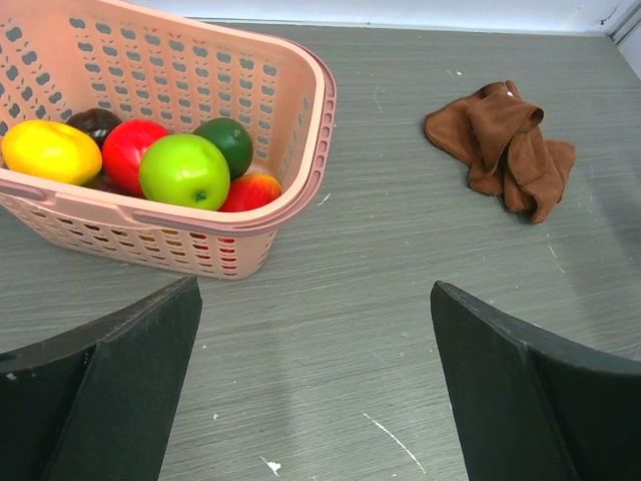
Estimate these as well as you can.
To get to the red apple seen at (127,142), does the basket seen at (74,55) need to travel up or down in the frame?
Down.
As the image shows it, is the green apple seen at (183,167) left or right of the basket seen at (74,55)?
Right.
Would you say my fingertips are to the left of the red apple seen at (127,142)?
No.
